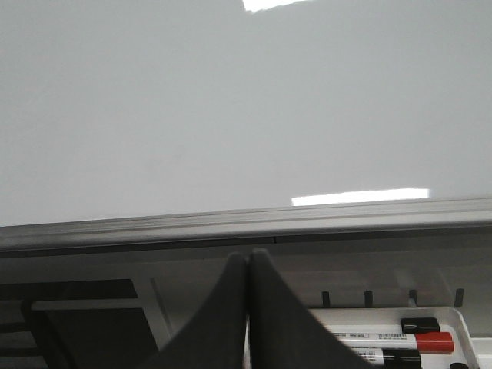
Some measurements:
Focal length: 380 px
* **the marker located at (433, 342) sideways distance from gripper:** Right 0.160 metres
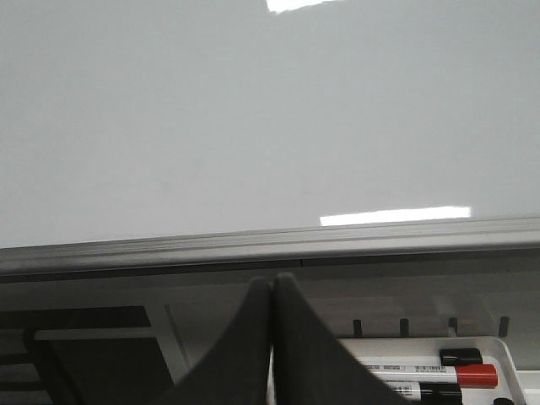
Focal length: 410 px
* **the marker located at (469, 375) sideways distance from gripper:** Right 0.156 metres
